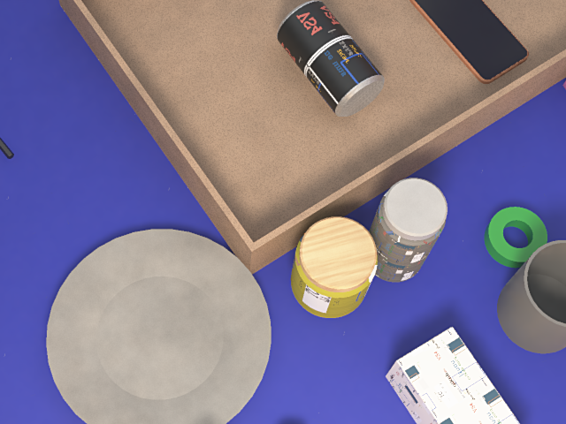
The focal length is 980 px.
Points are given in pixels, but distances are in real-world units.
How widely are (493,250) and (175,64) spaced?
0.411 meters

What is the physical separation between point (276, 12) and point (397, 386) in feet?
1.509

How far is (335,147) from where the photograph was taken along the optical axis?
3.557 feet

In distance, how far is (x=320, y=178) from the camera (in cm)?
106.9

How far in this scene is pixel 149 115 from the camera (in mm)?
1033

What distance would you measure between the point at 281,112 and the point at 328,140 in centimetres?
6.2

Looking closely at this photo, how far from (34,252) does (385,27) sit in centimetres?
47.8

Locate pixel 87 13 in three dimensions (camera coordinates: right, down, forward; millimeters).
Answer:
(-211, -214, 1048)

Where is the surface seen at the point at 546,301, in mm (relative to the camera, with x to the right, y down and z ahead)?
(275, 94, 1029)

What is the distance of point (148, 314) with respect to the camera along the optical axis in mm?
999

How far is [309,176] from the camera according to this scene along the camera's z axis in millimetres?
1069

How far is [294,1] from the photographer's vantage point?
1154 millimetres

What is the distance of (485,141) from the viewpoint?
1.101 meters

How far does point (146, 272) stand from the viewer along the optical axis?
1014mm

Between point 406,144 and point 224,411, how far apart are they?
14.18 inches

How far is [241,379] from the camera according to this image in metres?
0.970

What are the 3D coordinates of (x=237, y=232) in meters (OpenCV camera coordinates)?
(-0.045, 0.021, 0.966)
